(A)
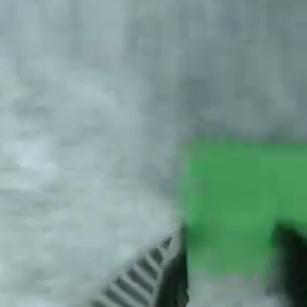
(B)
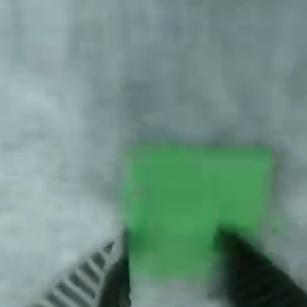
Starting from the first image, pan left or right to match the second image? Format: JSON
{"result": "right"}
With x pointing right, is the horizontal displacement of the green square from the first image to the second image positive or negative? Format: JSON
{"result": "negative"}
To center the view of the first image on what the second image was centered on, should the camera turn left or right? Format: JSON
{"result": "right"}
